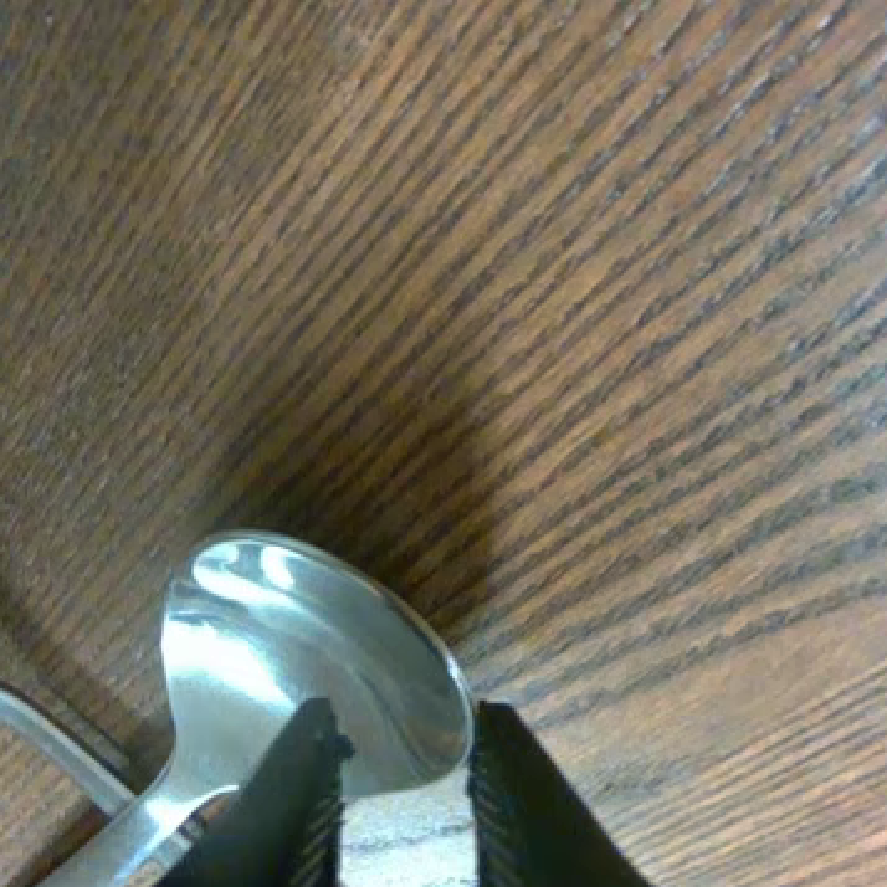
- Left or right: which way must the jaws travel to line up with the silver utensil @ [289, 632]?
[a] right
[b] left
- [b]
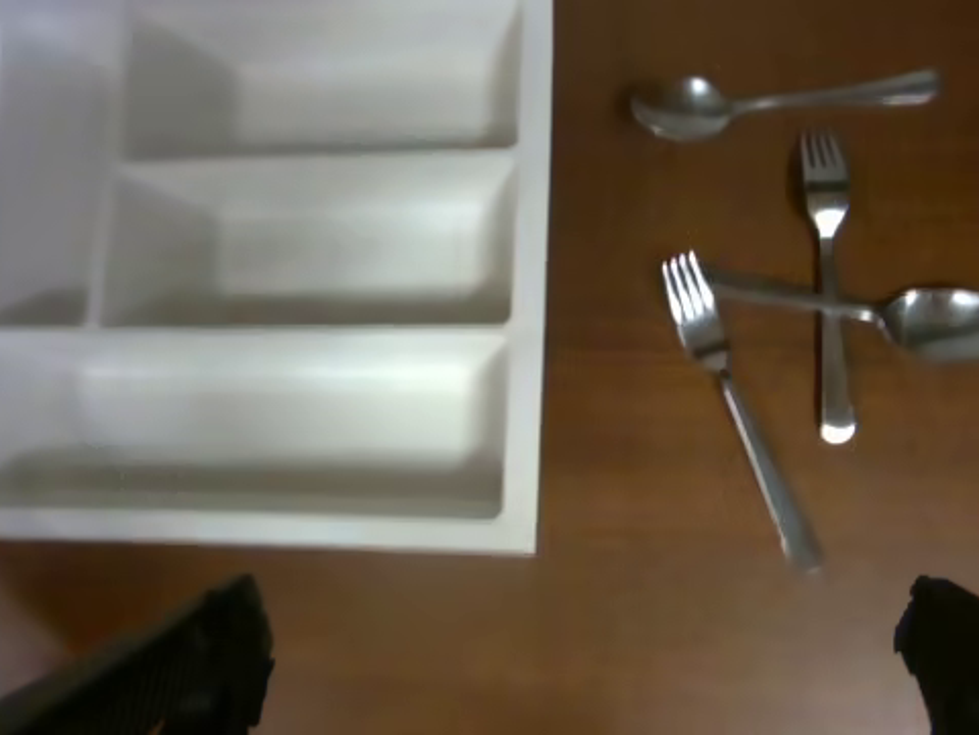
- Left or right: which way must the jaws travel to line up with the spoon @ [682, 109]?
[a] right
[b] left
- [a]
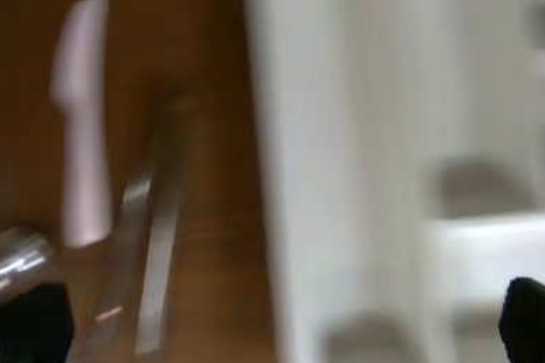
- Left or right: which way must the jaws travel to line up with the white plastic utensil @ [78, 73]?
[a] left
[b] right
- [a]
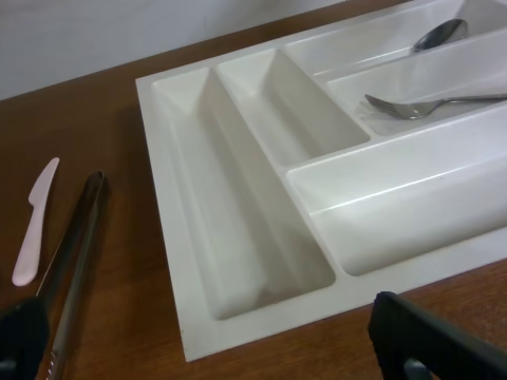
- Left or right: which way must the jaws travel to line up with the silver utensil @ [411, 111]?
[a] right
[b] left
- [a]
